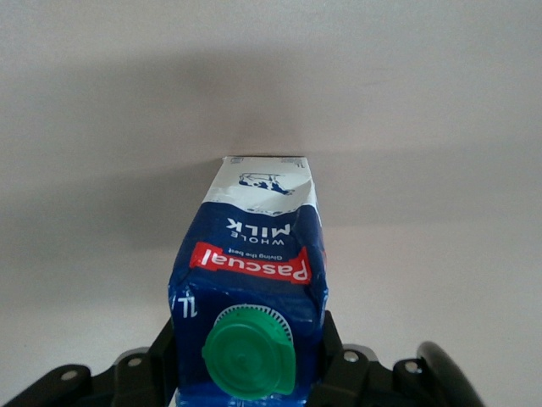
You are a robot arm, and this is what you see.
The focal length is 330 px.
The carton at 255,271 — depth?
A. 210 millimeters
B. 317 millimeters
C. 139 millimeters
C
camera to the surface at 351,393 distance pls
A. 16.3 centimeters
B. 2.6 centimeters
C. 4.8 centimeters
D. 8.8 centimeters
D
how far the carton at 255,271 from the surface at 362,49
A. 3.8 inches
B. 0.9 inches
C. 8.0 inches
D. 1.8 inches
C
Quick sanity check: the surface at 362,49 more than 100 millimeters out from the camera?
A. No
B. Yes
B
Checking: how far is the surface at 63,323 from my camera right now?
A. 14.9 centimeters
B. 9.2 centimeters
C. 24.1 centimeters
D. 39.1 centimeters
D
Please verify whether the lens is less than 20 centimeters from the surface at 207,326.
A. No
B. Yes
B
